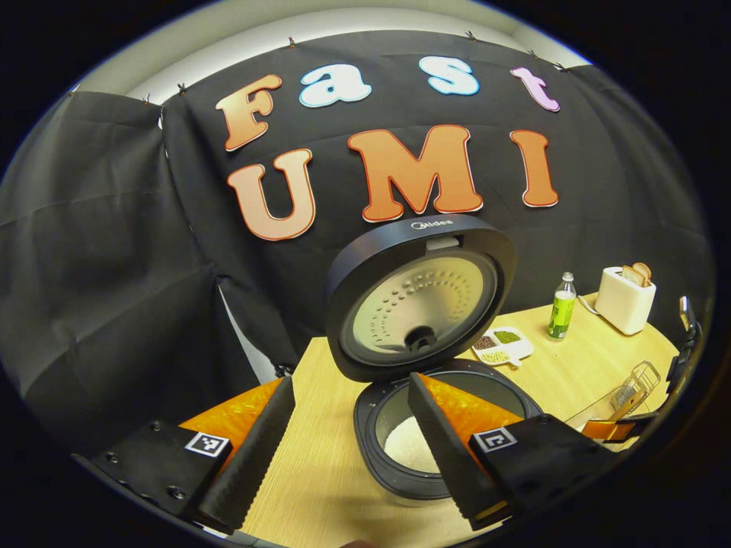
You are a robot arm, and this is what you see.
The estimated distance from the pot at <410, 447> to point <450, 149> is 782 mm.
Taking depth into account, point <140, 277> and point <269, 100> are 802 mm apart.
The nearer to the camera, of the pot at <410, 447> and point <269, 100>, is the pot at <410, 447>.
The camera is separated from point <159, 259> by 589 mm.
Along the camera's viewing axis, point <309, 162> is 675 mm out.
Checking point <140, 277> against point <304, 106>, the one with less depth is point <140, 277>.
